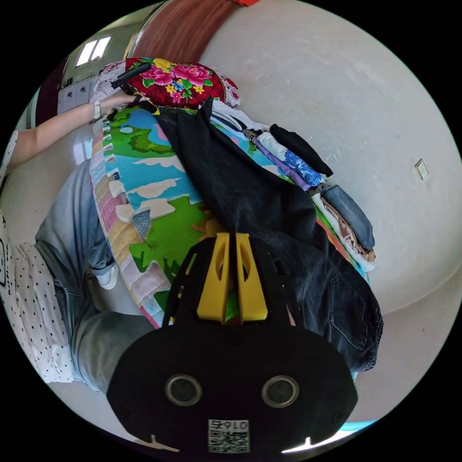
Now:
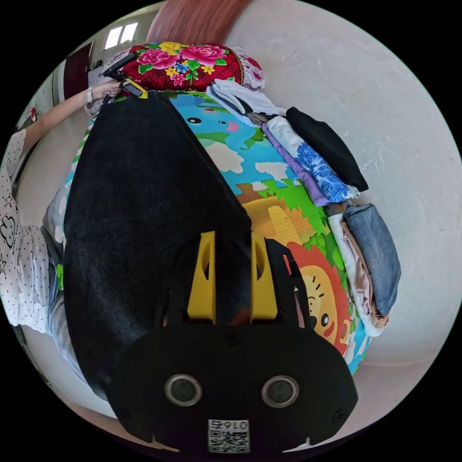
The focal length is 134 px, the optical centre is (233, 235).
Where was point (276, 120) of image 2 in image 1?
[265, 135]
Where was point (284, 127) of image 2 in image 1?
[271, 139]
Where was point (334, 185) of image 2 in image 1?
[312, 174]
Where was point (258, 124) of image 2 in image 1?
[249, 138]
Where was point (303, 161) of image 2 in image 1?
[290, 163]
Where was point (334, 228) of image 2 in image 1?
[317, 203]
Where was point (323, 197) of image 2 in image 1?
[306, 184]
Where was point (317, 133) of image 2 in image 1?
[294, 142]
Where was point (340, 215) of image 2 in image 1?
[318, 194]
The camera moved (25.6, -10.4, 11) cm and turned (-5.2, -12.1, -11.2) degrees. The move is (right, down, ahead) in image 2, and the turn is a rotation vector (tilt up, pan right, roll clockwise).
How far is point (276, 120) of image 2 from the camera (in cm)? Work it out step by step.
In image 1: (265, 135)
Lens distortion: too large to triangulate
Estimated depth: about 45.1 cm
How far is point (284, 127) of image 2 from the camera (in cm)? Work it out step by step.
In image 1: (271, 139)
Lens distortion: too large to triangulate
Estimated depth: about 44.3 cm
